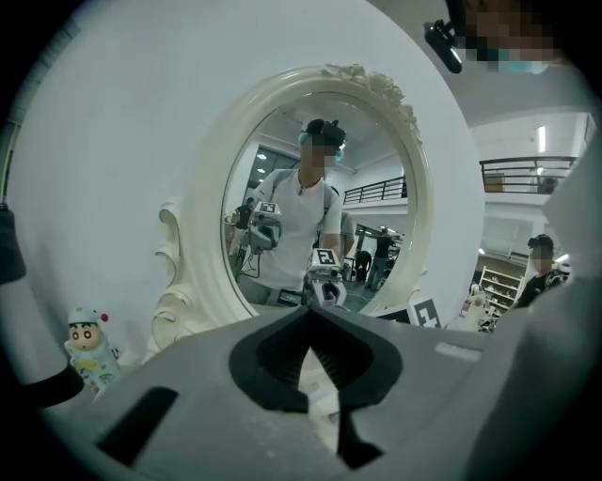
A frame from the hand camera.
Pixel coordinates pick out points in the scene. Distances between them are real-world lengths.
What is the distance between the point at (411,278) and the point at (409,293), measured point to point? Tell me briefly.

~4.7 cm

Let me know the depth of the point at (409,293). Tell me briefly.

Estimated at 34.3 cm.

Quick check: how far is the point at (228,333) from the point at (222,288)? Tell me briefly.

About 15.5 cm.

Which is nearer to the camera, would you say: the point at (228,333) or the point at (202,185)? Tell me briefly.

The point at (228,333) is in front.

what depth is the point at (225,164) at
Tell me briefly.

Looks like 18.1 cm.

